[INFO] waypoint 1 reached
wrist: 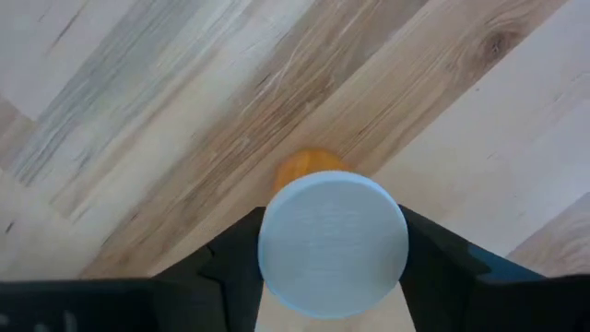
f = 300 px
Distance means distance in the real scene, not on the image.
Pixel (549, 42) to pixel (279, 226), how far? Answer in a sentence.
They're about 15.2 cm apart.

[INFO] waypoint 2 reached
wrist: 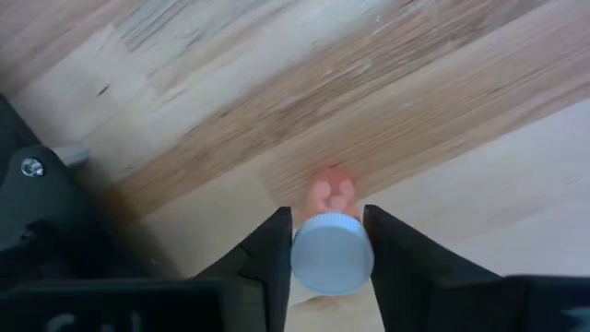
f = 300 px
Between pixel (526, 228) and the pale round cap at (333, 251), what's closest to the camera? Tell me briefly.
the pale round cap at (333, 251)

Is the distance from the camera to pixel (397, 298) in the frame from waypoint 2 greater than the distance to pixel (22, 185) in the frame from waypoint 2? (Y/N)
N

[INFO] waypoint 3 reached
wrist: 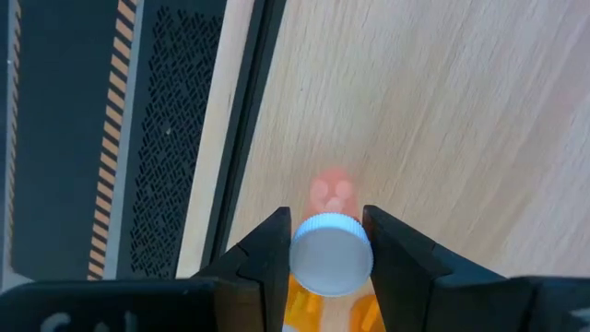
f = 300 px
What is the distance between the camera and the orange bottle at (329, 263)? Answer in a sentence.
It's about 8.9 cm away.

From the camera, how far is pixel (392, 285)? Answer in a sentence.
That's 8.0 cm.

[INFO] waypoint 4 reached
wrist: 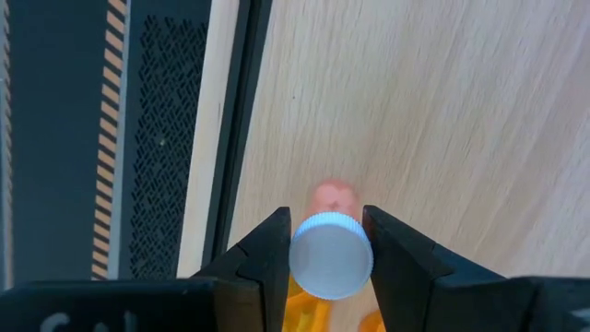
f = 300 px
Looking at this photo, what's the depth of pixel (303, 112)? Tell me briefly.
Estimated at 14.3 cm.

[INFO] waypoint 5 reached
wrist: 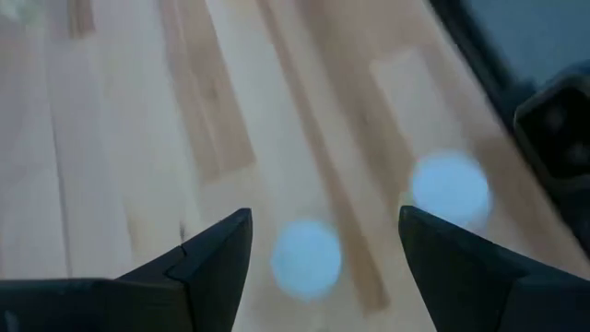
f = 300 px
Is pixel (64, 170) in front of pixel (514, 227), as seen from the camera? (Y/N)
N

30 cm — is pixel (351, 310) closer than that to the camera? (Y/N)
Y

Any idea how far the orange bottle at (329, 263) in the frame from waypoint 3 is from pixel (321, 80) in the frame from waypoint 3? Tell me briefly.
Estimated: 9.5 cm.

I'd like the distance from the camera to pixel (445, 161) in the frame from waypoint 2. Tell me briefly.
Estimated at 13.9 cm.

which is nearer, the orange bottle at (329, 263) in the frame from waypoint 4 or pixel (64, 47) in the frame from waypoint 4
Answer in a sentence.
The nearer one is the orange bottle at (329, 263) in the frame from waypoint 4.

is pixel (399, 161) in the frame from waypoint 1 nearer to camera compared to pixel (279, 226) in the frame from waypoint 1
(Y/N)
N

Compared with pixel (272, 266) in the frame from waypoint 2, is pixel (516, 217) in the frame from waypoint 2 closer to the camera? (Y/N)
N

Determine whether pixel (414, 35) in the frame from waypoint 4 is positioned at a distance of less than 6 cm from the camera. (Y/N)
N

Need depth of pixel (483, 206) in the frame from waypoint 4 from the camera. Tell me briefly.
Roughly 13.8 cm.

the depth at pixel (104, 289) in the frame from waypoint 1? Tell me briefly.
3.5 cm or so.

